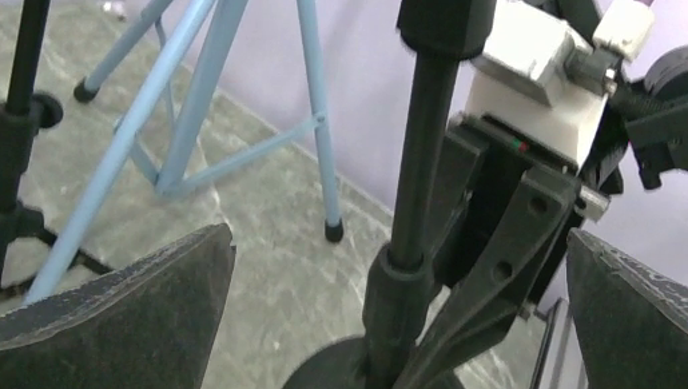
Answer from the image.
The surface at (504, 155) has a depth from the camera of 0.243 m.
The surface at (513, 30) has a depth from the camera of 0.205 m.
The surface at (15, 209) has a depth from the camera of 0.357 m.
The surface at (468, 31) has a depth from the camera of 0.126 m.
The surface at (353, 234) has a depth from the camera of 0.630 m.
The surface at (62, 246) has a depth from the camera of 0.379 m.
